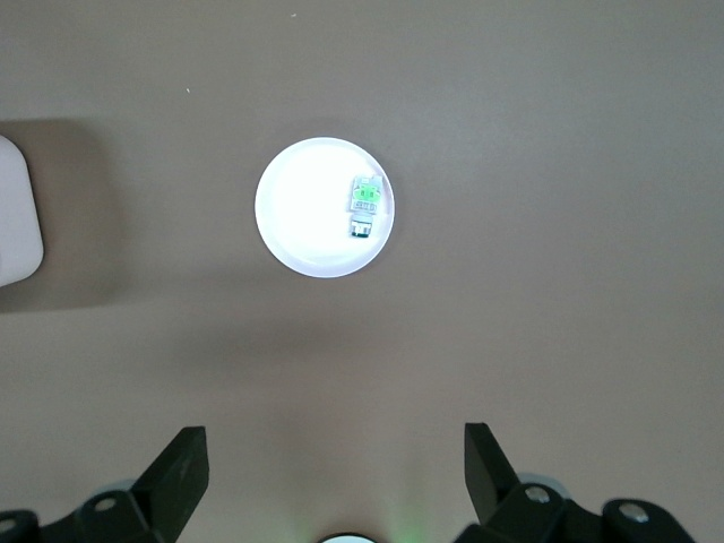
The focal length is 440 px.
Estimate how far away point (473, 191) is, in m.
0.591
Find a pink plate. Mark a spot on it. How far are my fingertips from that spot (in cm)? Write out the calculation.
Where the fingertips would meet: pixel (335, 432), depth: about 16.4 cm
Pink plate: pixel (296, 220), depth: about 59.4 cm
Ahead = object depth - fingertip depth = 59.4 - 16.4 = 43.0 cm
Right of the fingertips: about -8.1 cm
Down from the fingertips: about -13.2 cm
Total distance = sqrt(ahead^2 + right^2 + down^2) = sqrt(43.0^2 + (-8.1)^2 + (-13.2)^2) = 45.7 cm
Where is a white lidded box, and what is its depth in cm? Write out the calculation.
Position in the image: (13, 215)
Edge pixels: (22, 154), (22, 279)
Apparent span = 279 - 154 = 125 px
Actual span: about 16.4 cm
Distance = focal length * actual span / apparent span = 440 * 16.4 / 125 = 57.7 cm
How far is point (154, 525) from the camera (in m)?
0.113
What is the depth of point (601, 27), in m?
0.553
